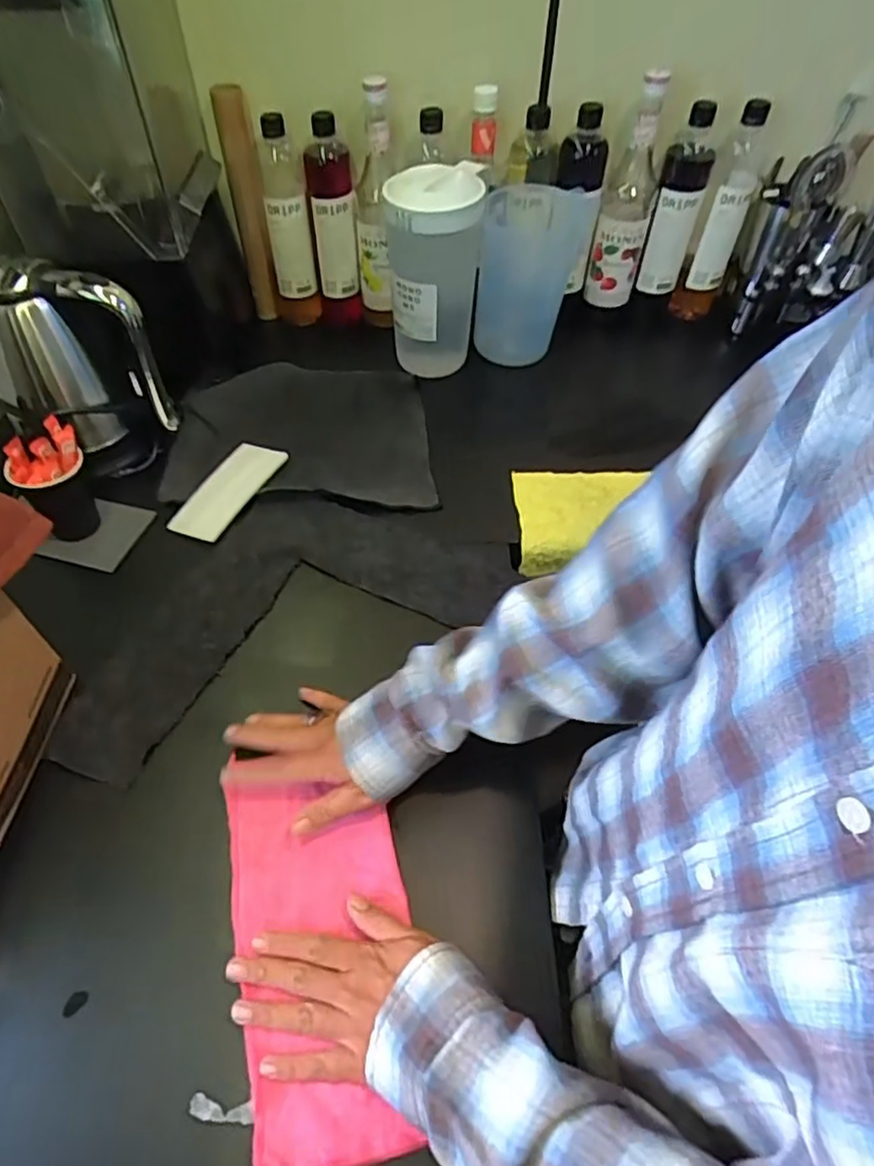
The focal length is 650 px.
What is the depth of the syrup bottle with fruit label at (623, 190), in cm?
89.2
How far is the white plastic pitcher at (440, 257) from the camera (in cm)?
85.4
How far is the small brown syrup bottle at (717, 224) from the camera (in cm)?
92.3
